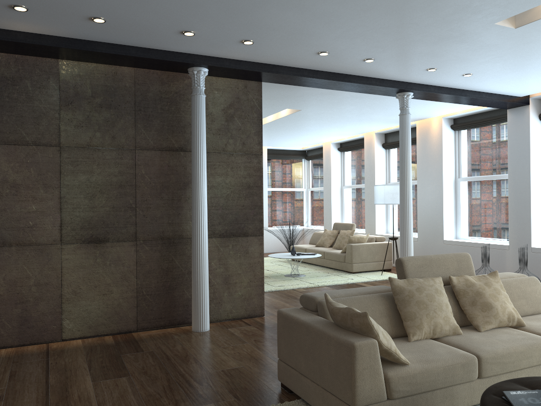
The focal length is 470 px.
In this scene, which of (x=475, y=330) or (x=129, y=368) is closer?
(x=475, y=330)

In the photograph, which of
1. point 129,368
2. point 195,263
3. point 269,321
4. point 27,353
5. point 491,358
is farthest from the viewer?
point 269,321

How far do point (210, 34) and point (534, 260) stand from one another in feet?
19.6

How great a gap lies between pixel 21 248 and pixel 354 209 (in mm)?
8736

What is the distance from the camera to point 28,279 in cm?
469

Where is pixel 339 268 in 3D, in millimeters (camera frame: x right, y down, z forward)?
(1406, 1332, 9484)

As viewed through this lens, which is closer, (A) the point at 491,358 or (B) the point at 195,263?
(A) the point at 491,358

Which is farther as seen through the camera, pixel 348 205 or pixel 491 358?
pixel 348 205

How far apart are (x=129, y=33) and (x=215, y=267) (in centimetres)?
270

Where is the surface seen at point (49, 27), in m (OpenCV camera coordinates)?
(-1.98, -1.58, 4.20)

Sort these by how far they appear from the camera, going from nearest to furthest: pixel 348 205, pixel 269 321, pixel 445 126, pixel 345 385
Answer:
pixel 345 385 → pixel 269 321 → pixel 445 126 → pixel 348 205

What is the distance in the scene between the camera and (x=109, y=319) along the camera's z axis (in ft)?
16.4

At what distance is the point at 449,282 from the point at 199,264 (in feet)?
8.44

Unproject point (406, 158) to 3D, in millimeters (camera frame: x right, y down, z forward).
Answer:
(1860, -603, 6407)

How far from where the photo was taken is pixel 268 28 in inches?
169

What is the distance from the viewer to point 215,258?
5.53 metres

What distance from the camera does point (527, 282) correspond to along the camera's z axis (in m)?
4.25

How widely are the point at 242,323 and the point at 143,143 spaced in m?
2.34

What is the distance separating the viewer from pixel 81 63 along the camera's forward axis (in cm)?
491

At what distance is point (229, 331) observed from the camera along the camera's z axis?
515cm

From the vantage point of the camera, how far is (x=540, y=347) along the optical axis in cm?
336

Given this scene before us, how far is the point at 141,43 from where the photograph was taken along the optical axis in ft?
15.2

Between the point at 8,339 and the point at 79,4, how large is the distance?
323cm
